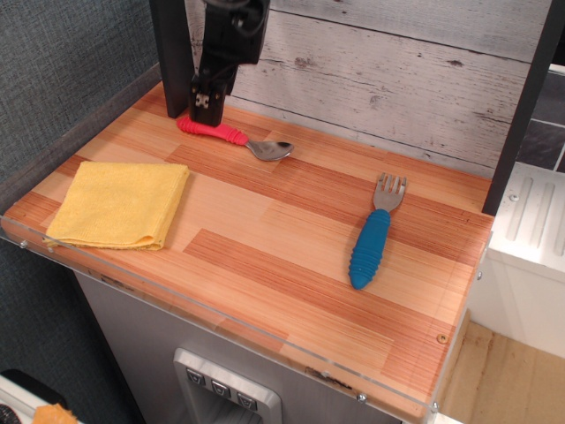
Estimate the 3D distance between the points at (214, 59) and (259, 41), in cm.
3.9
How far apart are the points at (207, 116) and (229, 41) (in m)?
0.069
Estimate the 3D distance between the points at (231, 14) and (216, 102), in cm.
7.0
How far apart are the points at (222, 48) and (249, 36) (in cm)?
2.6
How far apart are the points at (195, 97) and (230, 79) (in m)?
0.074
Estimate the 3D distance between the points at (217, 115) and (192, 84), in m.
0.035
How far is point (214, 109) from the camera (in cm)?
46.4
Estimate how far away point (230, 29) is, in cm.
42.6
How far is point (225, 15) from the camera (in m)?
0.417
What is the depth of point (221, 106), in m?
0.450
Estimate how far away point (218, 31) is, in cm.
42.8
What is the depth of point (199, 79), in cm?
43.7
